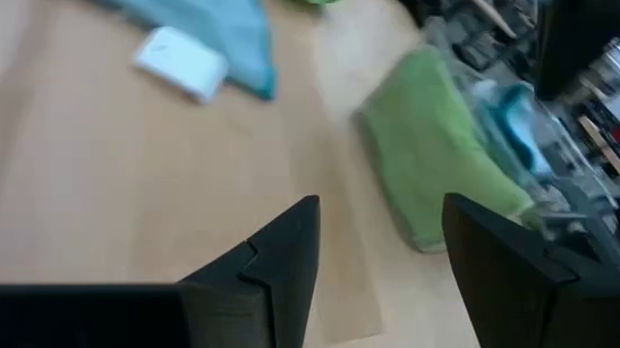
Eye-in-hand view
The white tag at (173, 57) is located 175mm from the end effector's fingertips.
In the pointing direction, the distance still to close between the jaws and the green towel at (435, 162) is 161mm.
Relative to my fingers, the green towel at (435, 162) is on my right.
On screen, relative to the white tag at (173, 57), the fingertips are lower.
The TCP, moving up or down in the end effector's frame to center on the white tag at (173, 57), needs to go 28mm up.
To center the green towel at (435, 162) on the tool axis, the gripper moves 58mm to the right and 54mm down.
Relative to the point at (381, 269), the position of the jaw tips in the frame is higher.
